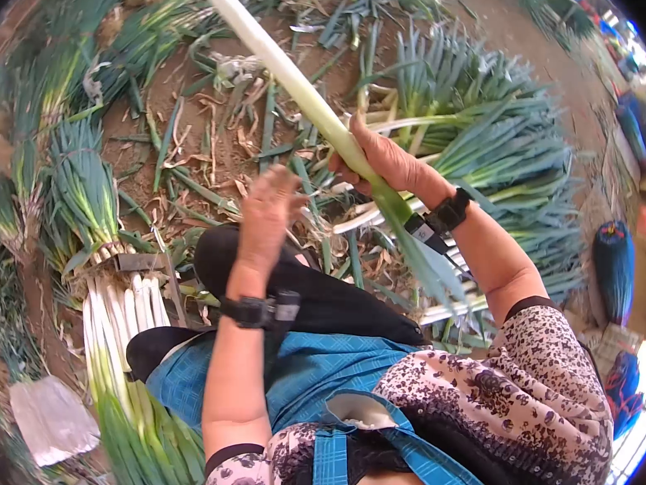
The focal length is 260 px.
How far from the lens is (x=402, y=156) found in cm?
30.0

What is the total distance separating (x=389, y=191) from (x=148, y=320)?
60.8 cm

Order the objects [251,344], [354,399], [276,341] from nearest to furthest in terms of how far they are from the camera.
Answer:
1. [354,399]
2. [251,344]
3. [276,341]

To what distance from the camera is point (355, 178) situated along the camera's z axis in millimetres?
334

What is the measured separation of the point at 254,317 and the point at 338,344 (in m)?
0.12

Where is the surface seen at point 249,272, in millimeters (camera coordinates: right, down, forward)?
(-87, 35, 291)

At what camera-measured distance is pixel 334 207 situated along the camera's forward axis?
2.637ft

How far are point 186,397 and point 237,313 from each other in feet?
0.75

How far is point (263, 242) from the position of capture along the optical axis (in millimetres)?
297

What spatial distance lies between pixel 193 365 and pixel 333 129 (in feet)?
1.41

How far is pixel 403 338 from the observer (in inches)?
14.77

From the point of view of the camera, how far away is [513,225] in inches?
28.90

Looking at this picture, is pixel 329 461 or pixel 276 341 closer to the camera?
pixel 329 461

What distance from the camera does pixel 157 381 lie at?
0.32 meters

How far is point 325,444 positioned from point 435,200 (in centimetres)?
30.5

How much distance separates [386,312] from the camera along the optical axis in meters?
0.39

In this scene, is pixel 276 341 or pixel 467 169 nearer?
pixel 276 341

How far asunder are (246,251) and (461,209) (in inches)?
10.77

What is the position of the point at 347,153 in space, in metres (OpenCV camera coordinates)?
(0.032, -0.114, 0.314)

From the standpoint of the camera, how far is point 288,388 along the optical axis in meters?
0.30

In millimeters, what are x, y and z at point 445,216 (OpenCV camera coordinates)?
(159, -34, 304)

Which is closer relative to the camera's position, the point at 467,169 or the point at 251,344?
the point at 251,344

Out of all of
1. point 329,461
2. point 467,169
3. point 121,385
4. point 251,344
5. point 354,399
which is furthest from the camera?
point 467,169
